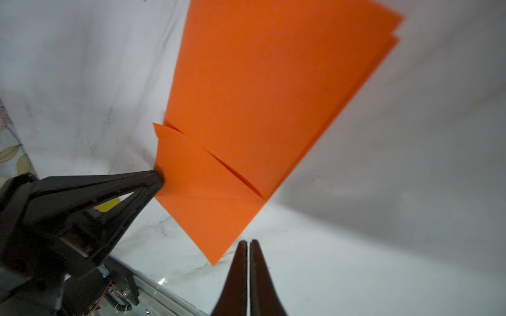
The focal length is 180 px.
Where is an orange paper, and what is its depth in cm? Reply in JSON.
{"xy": [276, 62], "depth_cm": 8.8}
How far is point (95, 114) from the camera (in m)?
0.195
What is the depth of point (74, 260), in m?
0.129
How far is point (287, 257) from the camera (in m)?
0.123
